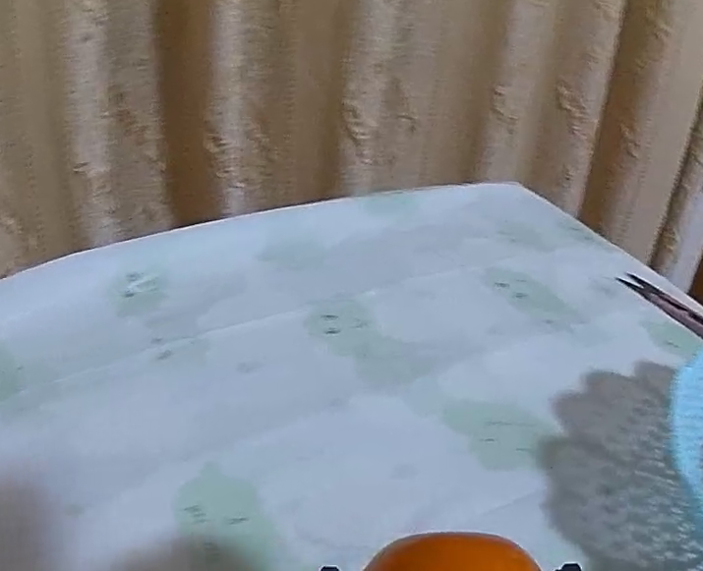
**Question:** depth of the spot at pixel (549, 323)
No need to be exact.
**Answer:** 0.39m

**Question:** How much more distant than the spot at pixel (199, 475) is the spot at pixel (172, 61)? No need to be exact.
**Answer:** 0.35m

**Question:** whats closer to the camera the spot at pixel (562, 143) or the spot at pixel (399, 530)
**Answer:** the spot at pixel (399, 530)

**Question:** need distance the spot at pixel (549, 323) to the spot at pixel (562, 143)
No need to be exact.
**Answer:** 0.55m

**Question:** which is deeper the spot at pixel (92, 345) or the spot at pixel (557, 244)
**Answer:** the spot at pixel (557, 244)

**Question:** Give an estimate of the distance between the spot at pixel (199, 475) and the spot at pixel (399, 530). No need to be exact.
**Answer:** 0.10m

